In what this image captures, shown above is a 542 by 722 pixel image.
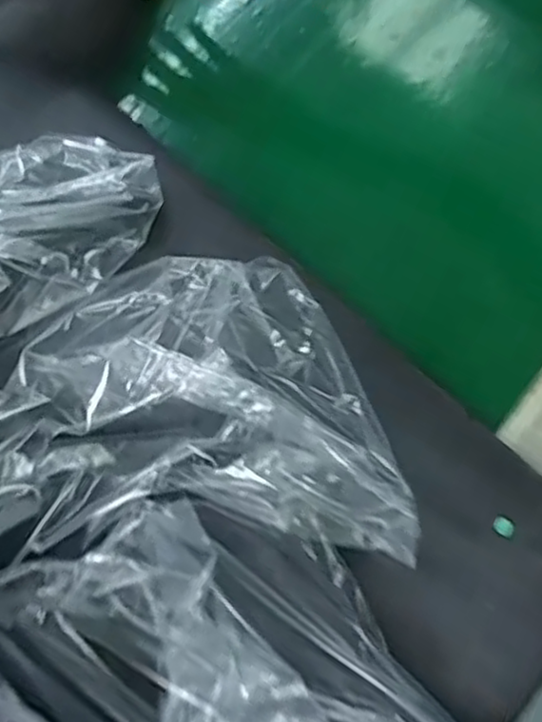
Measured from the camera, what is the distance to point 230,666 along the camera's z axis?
361mm

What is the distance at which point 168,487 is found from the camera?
36.5 cm

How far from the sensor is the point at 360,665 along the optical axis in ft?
1.158

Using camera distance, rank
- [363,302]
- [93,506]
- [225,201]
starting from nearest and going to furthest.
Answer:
[93,506] < [225,201] < [363,302]

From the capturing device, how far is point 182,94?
0.632 metres

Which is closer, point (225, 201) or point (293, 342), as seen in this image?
point (293, 342)

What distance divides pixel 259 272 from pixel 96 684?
8.19 inches

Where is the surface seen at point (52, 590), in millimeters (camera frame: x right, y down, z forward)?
(-94, 94, 337)

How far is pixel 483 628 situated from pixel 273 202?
0.502 m

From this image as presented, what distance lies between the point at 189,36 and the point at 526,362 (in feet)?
1.801

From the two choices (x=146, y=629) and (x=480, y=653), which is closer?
(x=146, y=629)

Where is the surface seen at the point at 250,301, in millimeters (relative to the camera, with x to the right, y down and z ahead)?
(-11, -38, 405)

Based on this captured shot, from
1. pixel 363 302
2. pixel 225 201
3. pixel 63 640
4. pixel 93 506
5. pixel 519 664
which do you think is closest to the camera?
pixel 63 640

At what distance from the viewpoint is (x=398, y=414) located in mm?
405

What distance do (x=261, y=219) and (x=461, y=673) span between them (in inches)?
20.18

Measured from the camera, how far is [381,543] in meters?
0.378

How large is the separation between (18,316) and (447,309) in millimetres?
568

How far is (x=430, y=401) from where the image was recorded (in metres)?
0.407

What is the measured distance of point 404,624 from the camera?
399mm

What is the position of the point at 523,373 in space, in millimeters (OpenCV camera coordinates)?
(312, 9, 858)

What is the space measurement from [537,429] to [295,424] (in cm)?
14.9

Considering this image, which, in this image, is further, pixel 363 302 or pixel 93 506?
pixel 363 302

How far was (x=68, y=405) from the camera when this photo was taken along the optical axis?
37.4cm
